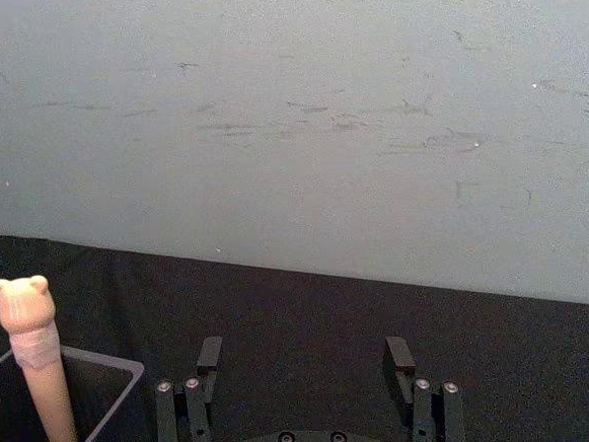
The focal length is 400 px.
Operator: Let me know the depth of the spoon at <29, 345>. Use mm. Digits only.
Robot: 160
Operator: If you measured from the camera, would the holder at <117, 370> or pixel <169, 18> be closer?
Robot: holder at <117, 370>
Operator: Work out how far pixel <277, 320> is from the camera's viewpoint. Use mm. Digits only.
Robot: 381
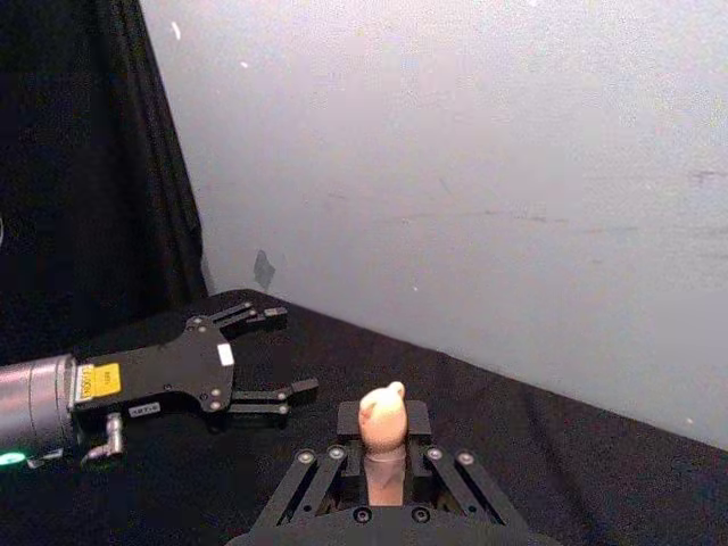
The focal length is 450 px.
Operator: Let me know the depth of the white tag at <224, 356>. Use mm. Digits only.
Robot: 310
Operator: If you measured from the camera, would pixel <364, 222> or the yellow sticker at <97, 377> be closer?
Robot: yellow sticker at <97, 377>
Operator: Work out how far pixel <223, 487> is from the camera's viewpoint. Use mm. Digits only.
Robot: 389
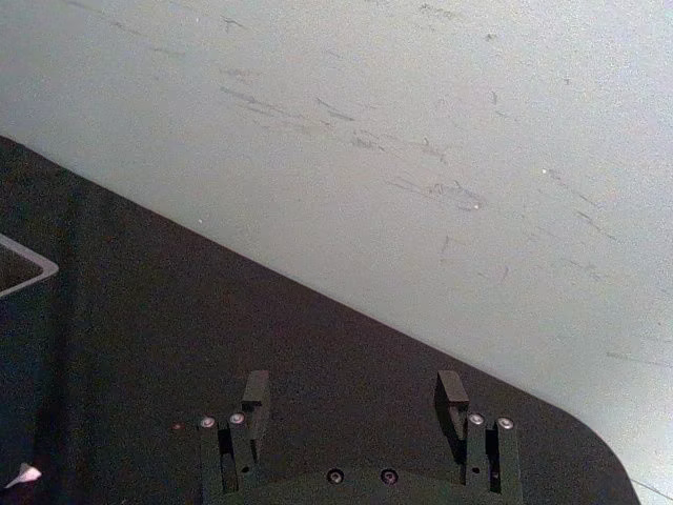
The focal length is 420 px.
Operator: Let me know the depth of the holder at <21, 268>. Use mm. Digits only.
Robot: 166
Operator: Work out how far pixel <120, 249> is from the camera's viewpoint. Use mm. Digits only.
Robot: 392
